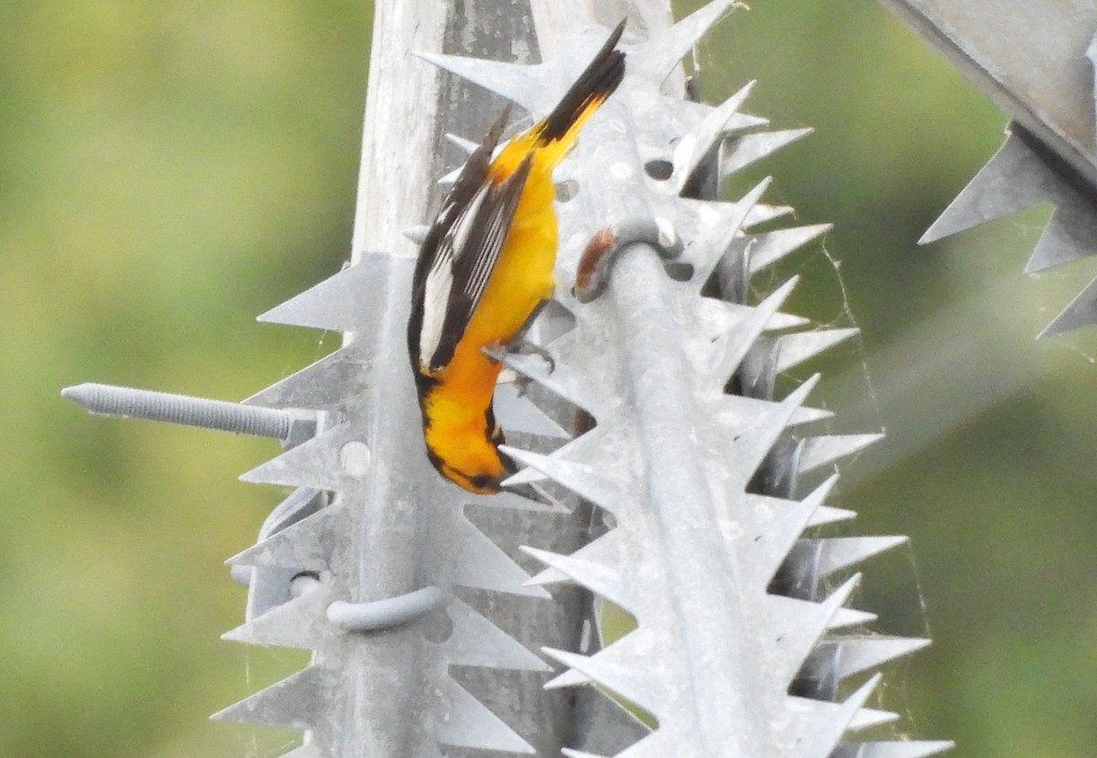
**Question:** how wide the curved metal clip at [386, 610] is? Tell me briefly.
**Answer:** Measured across, the curved metal clip at [386, 610] comes to 9 millimetres.

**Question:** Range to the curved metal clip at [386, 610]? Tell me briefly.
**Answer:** In this image, the depth of the curved metal clip at [386, 610] is roughly 575 millimetres.

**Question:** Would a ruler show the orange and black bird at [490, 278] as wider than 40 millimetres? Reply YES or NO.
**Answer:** YES

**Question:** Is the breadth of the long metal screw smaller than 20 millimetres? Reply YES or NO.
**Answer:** YES

